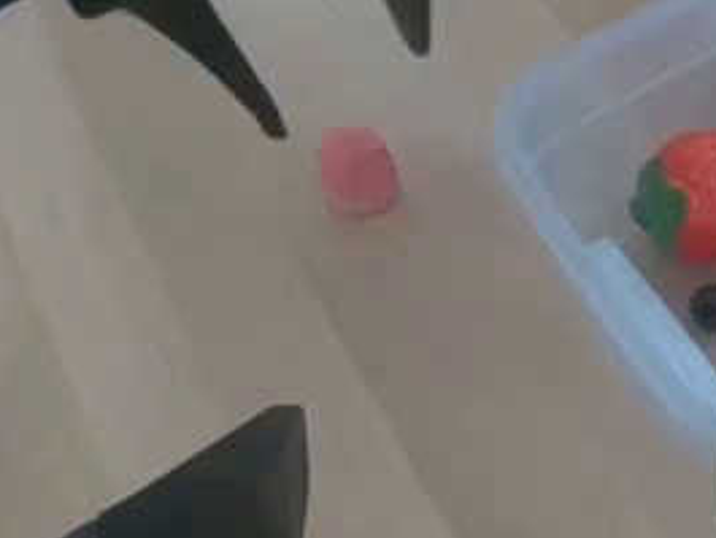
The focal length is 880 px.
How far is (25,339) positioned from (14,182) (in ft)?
0.246

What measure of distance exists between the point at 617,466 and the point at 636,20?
0.459 feet

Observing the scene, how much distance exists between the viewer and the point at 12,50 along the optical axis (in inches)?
16.64

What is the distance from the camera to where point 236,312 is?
0.334 m

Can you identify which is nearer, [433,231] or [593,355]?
[593,355]

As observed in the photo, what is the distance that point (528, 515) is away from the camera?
27.7 centimetres

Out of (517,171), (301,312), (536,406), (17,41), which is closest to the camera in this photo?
(517,171)

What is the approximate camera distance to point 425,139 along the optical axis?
0.349 m

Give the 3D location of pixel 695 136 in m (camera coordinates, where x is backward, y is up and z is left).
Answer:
(-0.277, 0.043, -0.110)

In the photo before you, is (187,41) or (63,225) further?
(63,225)

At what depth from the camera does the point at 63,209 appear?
374mm

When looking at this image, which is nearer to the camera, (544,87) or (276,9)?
(544,87)

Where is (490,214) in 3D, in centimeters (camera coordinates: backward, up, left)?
(-32.8, 2.0, -5.1)

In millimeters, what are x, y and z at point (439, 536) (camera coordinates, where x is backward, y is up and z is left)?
(-281, -87, -27)

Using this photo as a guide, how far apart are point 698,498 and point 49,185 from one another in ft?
0.932

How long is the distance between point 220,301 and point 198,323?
0.037ft

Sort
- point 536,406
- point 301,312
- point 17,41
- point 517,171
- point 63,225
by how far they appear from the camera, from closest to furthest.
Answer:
point 517,171 → point 536,406 → point 301,312 → point 63,225 → point 17,41

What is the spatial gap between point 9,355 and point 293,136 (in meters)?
0.139

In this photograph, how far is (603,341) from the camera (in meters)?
0.297

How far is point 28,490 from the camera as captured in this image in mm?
321

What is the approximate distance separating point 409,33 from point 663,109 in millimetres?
89

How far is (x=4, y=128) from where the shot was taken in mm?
401

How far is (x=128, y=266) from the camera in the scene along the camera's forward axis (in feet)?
1.163
